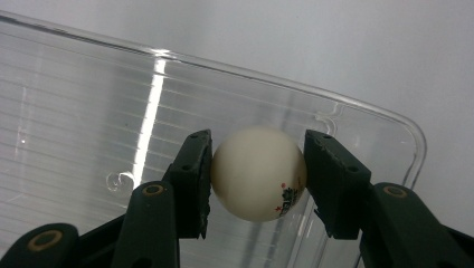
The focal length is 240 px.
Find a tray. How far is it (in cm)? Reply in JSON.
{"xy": [84, 106], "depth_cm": 16.4}
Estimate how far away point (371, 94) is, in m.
0.15
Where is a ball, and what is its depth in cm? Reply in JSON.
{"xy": [257, 174], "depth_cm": 7.5}
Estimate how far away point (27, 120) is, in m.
0.17
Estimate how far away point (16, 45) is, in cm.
16.1
